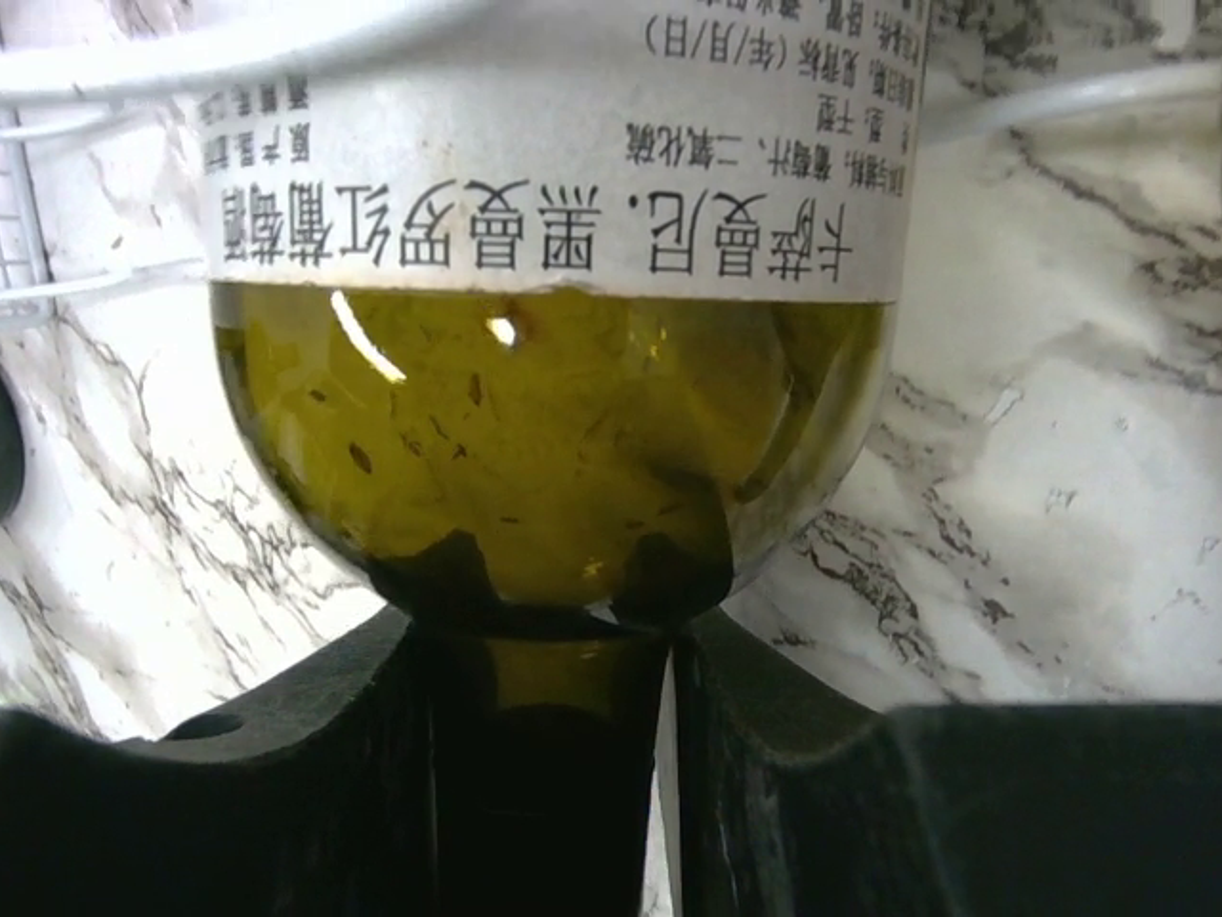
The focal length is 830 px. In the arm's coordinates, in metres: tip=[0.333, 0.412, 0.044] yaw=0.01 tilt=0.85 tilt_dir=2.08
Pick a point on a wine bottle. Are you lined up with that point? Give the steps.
Wine bottle: at (545, 440)
Spot straight below the gripper: (625, 539)
Gap right in the picture ≈ 0.033 m (measured in the arm's xy plane; from this camera angle, the point appears left of the landing spot)
Gap up in the picture ≈ 0.032 m
Picture right, in the arm's axes = (cos(yaw), sin(yaw)) = (cos(0.01), sin(0.01)) = (1.000, 0.010)
Picture up, in the arm's axes = (-sin(yaw), cos(yaw)) = (-0.010, 1.000)
Move = gap right × picture right + gap up × picture up = 0.033 × (1.000, 0.010) + 0.032 × (-0.010, 1.000) = (0.033, 0.032) m
Goal = tip + move = (0.333, 0.412) + (0.033, 0.032) = (0.366, 0.444) m
Length of the move = √(0.033² + 0.032²) = 0.046 m
Lined up (within 0.02 m)? 0.046 ≥ 0.02, so no
